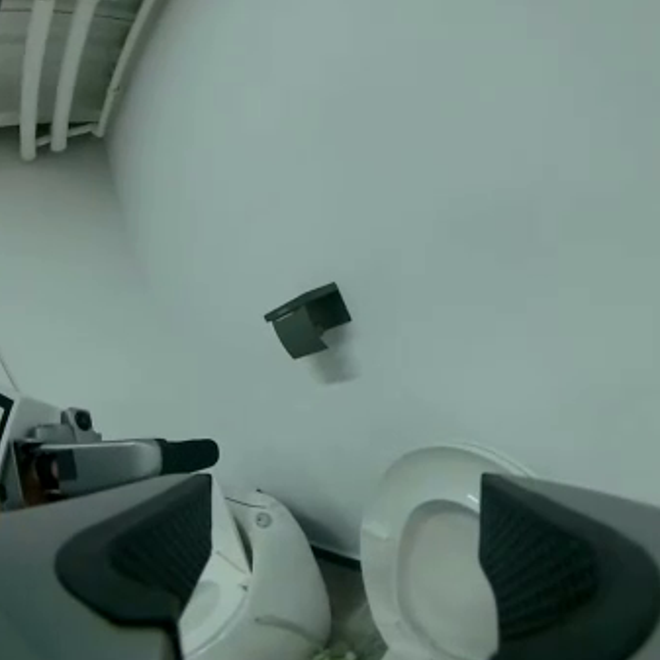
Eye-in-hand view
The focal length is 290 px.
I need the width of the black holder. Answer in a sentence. The physical width of the black holder comes out to 17.6 centimeters.
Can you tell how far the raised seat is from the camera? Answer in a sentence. The distance from the camera to the raised seat is 37.3 centimeters.
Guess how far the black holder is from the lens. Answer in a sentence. The distance between the camera and the black holder comes out to 62.8 centimeters.
